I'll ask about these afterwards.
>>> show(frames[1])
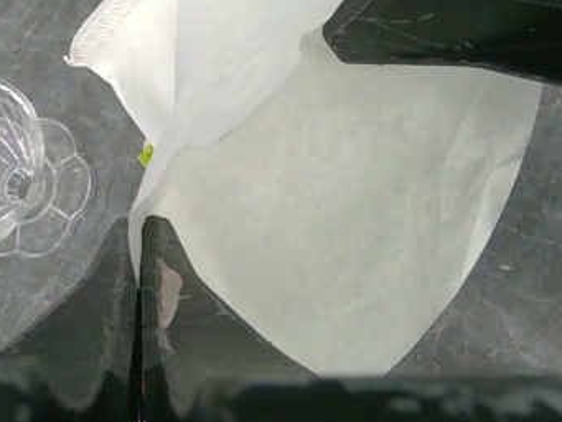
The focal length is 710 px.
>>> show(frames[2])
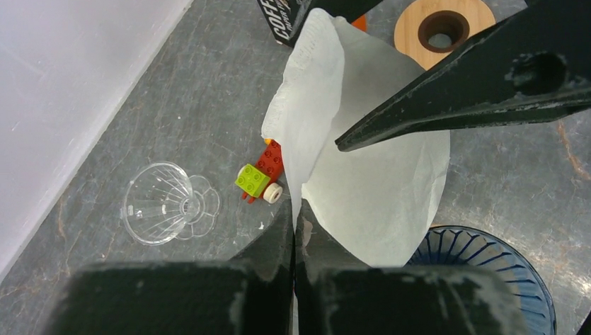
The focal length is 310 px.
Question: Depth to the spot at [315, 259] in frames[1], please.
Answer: Depth: 16.6 centimetres.

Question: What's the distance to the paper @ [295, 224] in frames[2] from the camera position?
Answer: It's roughly 10.9 centimetres from the lens.

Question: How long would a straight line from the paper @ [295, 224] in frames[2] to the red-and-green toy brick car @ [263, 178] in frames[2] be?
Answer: That's roughly 28.3 centimetres.

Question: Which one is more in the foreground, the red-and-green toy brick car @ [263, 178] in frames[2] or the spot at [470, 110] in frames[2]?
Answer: Going with the spot at [470, 110] in frames[2].

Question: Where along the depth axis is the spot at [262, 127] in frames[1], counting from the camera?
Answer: 15.6 centimetres, roughly.

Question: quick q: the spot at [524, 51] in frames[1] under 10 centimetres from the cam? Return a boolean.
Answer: false

